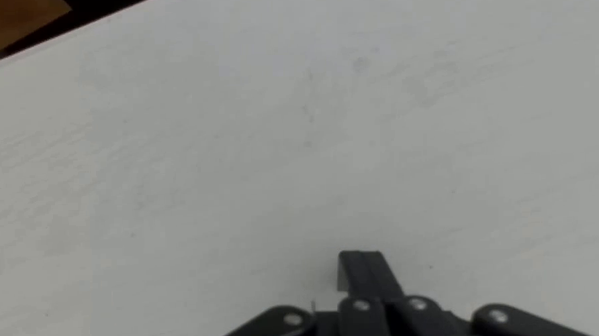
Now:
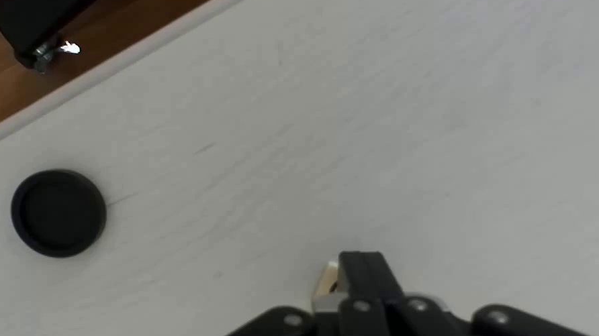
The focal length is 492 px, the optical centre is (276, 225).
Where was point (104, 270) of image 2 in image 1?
out of view
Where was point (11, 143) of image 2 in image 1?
out of view
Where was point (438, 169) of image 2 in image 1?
[32, 284]
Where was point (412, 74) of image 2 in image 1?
[10, 194]
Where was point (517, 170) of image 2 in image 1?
[107, 293]
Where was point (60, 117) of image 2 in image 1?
out of view
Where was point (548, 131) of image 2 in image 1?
[135, 260]
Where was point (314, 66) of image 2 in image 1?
out of view
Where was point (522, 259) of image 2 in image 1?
out of view
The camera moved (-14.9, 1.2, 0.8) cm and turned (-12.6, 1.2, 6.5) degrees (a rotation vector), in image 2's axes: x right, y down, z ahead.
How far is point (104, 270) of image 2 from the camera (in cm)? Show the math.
Match in image 1: out of view, so can't triangulate
Estimated depth ≈ 18.1 cm
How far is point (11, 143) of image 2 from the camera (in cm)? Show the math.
Match in image 1: out of view, so can't triangulate
Estimated depth ≈ 17.1 cm
